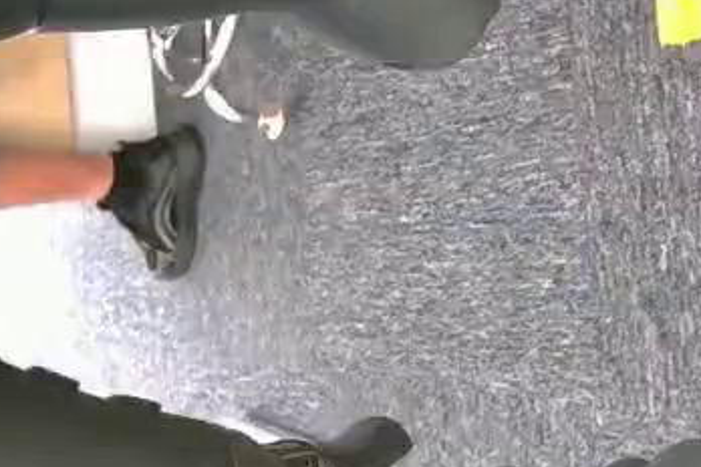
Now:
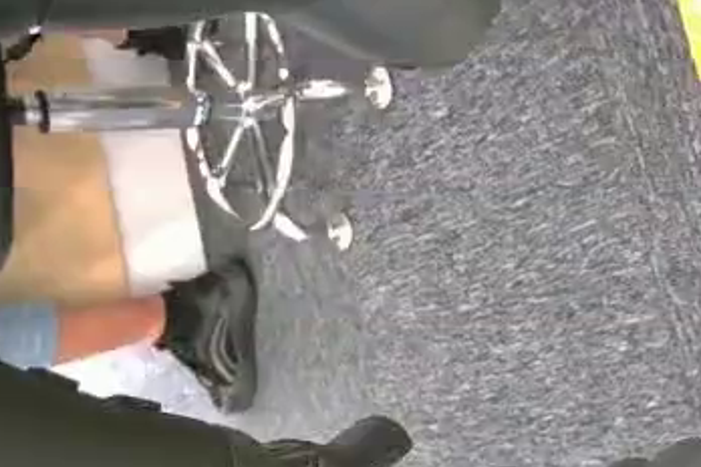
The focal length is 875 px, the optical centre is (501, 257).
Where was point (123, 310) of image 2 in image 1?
[68, 165]
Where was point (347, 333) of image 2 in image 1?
[288, 221]
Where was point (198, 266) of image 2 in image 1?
[148, 129]
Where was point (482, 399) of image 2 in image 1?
[409, 309]
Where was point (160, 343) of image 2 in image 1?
[103, 203]
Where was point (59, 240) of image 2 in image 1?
[5, 86]
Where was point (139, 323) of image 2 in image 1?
[84, 179]
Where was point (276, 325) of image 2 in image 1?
[220, 201]
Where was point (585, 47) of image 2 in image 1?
out of view
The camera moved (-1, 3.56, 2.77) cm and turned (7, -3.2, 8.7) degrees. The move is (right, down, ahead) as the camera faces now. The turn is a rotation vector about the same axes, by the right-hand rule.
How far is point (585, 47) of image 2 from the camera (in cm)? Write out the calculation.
Match in image 1: out of view, so can't triangulate
Depth ≈ 79.9 cm
